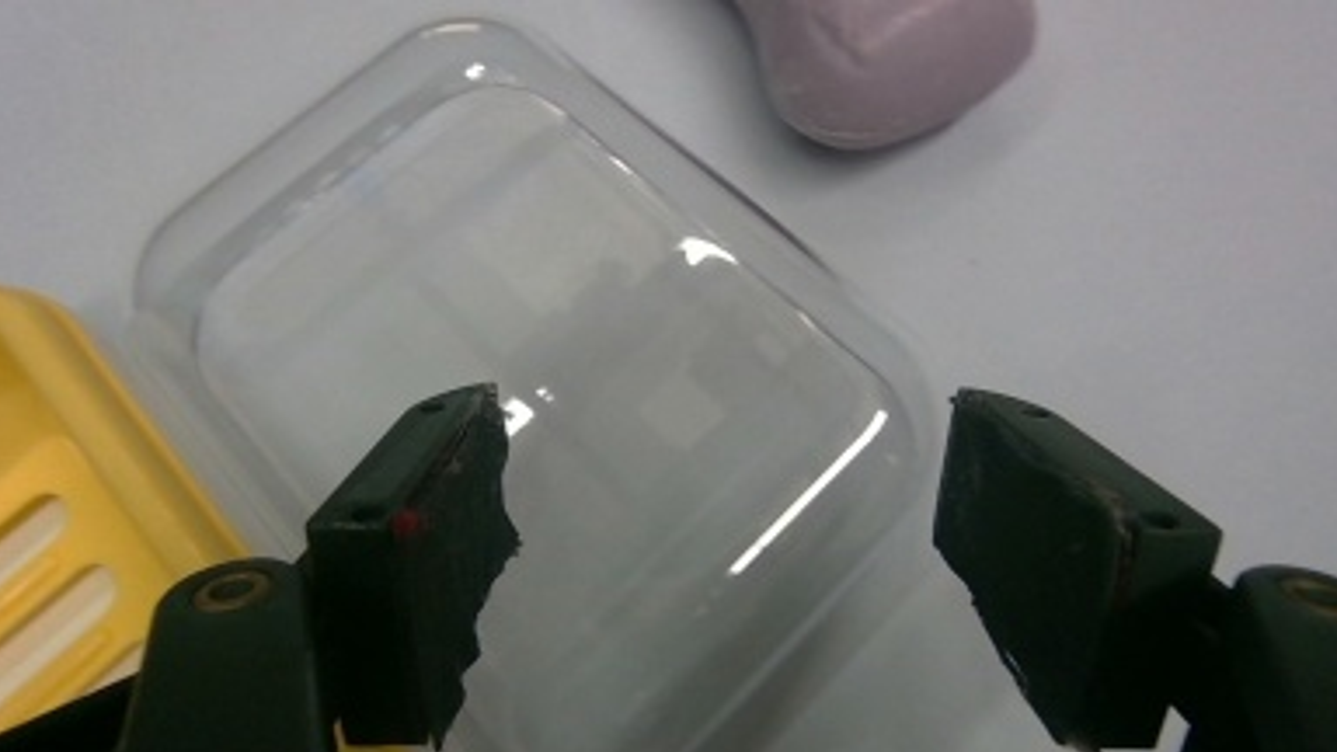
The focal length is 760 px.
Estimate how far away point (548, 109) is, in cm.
16.5
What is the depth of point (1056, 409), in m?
0.137
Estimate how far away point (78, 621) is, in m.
0.131
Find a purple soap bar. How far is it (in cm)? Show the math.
Position in the image: (879, 64)
Endpoints: (767, 74), (1007, 74)
Span in pixels = 1007 - 767 = 240 px
Physical span ≈ 4.5 cm
Distance = focal length × physical span / span in pixels = 760 × 4.5 / 240 = 14.2 cm
